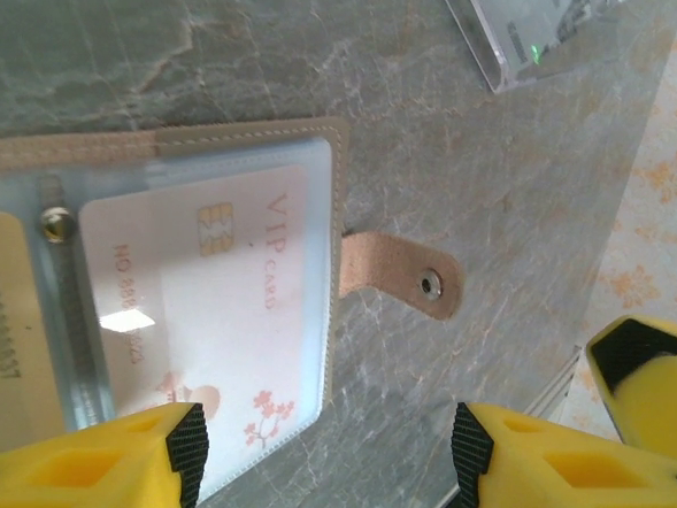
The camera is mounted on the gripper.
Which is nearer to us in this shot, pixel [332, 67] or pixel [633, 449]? Pixel [633, 449].
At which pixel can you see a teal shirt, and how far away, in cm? I can't answer that: there isn't a teal shirt in the photo.
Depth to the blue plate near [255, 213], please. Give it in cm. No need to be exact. I can't find the blue plate in this picture.
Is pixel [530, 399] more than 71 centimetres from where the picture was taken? No.
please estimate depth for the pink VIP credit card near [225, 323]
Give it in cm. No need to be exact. 11 centimetres.
